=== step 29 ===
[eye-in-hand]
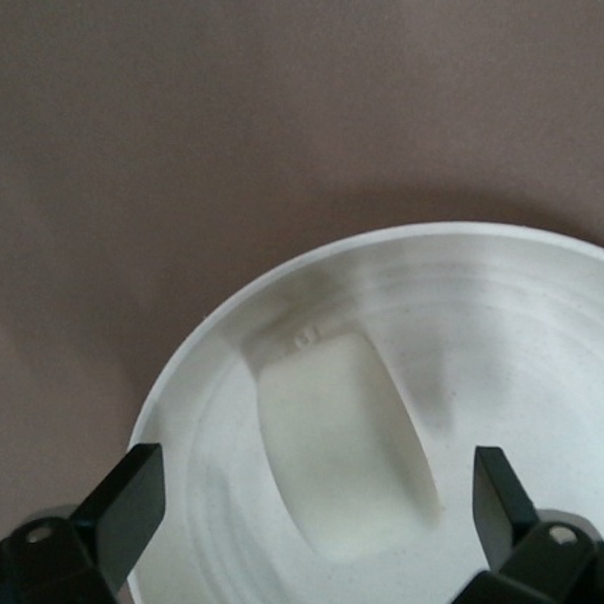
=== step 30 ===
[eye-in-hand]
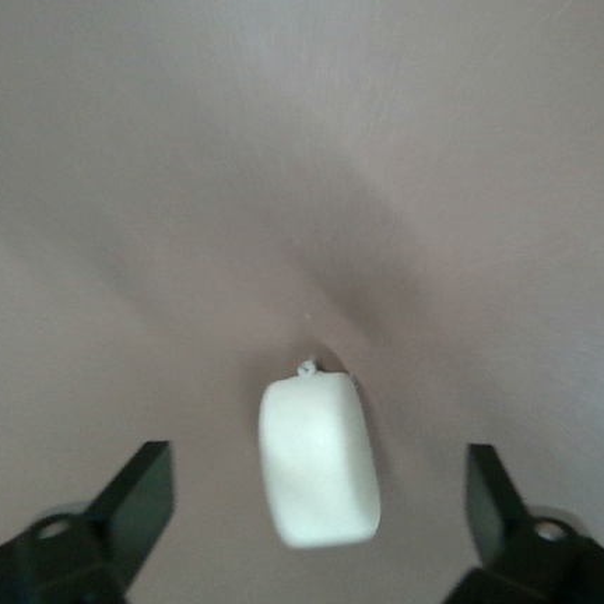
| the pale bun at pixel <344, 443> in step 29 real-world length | 0.062 m |
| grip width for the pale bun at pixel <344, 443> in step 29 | 0.043 m |
